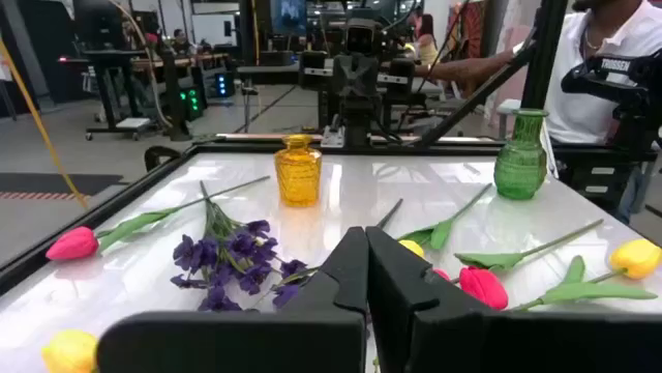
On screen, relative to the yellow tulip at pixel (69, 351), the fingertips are higher.
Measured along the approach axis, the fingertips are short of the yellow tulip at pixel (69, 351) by 8.3 cm.
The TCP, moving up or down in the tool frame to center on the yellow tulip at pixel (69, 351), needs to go 13.1 cm down.
